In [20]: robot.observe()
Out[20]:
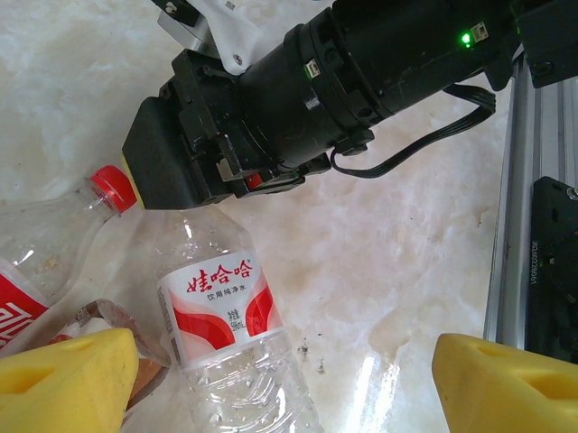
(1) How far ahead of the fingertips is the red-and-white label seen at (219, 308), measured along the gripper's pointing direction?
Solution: 7.5 cm.
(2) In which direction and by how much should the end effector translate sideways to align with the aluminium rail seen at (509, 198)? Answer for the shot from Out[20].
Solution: Right by 21.6 cm.
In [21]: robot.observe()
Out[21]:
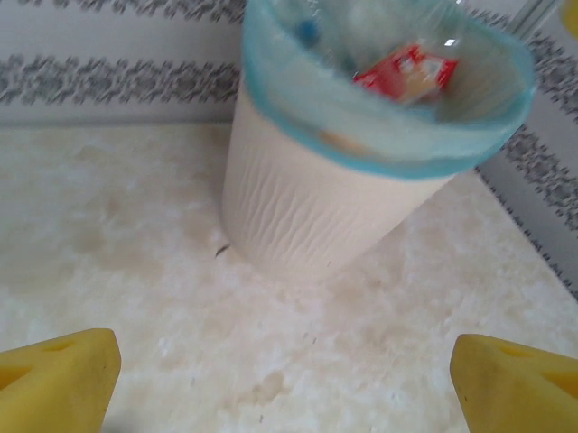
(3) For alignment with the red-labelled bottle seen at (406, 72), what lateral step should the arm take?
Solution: Right by 11.5 cm.
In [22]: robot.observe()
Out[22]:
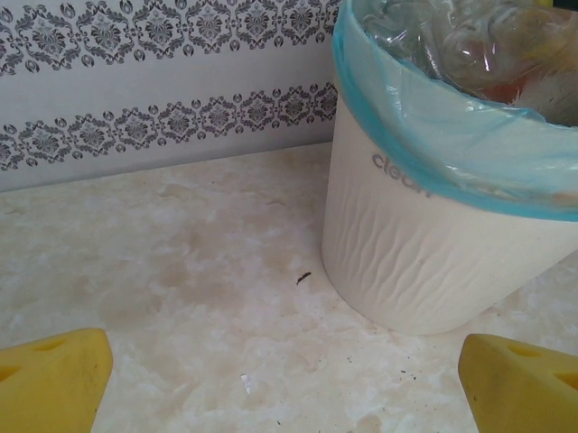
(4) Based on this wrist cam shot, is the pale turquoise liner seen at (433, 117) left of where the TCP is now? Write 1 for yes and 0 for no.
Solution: 0
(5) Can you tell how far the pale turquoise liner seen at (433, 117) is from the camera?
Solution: 19.5 cm.
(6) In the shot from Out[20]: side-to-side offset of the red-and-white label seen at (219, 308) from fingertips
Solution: Left by 3.4 cm.
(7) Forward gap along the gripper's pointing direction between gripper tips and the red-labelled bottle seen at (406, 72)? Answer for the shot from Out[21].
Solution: 29.5 cm.
